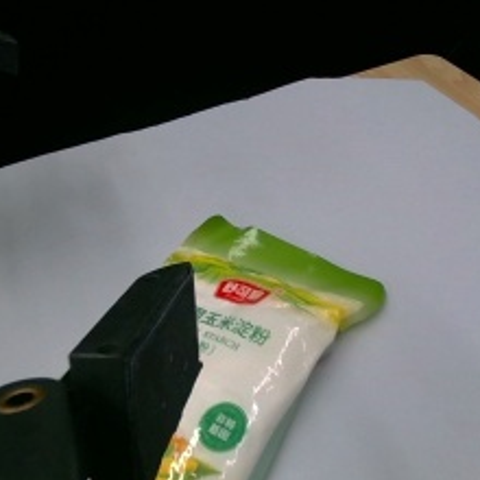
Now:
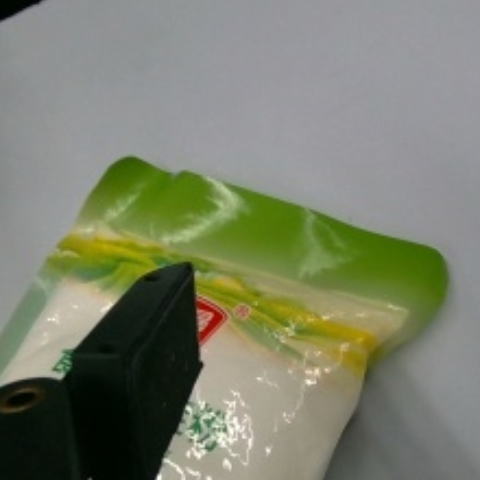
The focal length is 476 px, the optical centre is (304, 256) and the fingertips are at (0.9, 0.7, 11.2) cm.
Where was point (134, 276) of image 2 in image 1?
[218, 273]
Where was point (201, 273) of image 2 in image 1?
[256, 274]
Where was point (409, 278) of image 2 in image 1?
[365, 290]
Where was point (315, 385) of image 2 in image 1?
[315, 325]
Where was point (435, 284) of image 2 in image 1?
[378, 295]
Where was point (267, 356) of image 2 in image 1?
[292, 310]
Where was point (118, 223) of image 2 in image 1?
[206, 249]
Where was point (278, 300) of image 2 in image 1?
[298, 289]
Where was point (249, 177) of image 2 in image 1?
[284, 235]
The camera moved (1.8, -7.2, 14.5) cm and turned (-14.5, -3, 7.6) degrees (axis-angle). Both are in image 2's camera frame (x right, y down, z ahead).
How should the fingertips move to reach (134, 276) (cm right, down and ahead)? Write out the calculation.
Same point in image 1: (218, 273)
Lens distortion: small
Corrected for the turn = (218, 273) rotated by (14.5, 3, -7.6) degrees = (237, 161)
Disparity in y = 161 − 276 = -115 px
Pixels from centre = 161 − 256 = -95 px
Depth = (focal length × move down − pixels from centre × move ahead) / disparity = (476 × (-7.2) − (-95) × 14.5) / (-115) = (-3427.2 − (-1377.5)) / (-115) = -2049.7 / (-115) = 17.8 cm
Right of the camera = (x − centre x) × depth / focal length = (134 − 304) × 17.8 / 476 = -6.4 cm
Down from the camera = (y − centre y) × depth / focal length = (276 − 256) × 17.8 / 476 = 0.7 cm
From the fingertips = (right, down, depth) − fingertips = (-6.4, 0.7, 17.8) − (0.9, 0.7, 11.2) = (-7.3, 0.0, 6.6) cm
Between the fingers? no
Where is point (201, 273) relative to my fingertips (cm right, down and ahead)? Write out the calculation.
Same point in image 1: (256, 274)
Lens distortion: small
Corrected for the turn = (256, 274) rotated by (14.5, 3, -7.6) degrees = (275, 157)
Disparity in y = 157 − 273 = -116 px
Pixels from centre = 157 − 256 = -99 px
Depth = (focal length × move down − pixels from centre × move ahead) / disparity = (476 × (-7.2) − (-99) × 14.5) / (-116) = (-3427.2 − (-1435.5)) / (-116) = -1991.7 / (-116) = 17.2 cm
Right of the camera = (x − centre x) × depth / focal length = (201 − 304) × 17.2 / 476 = -3.7 cm
Down from the camera = (y − centre y) × depth / focal length = (273 − 256) × 17.2 / 476 = 0.6 cm
From the fingertips = (right, down, depth) − fingertips = (-3.7, 0.6, 17.2) − (0.9, 0.7, 11.2) = (-4.6, -0.1, 6.0) cm
Between the fingers? no
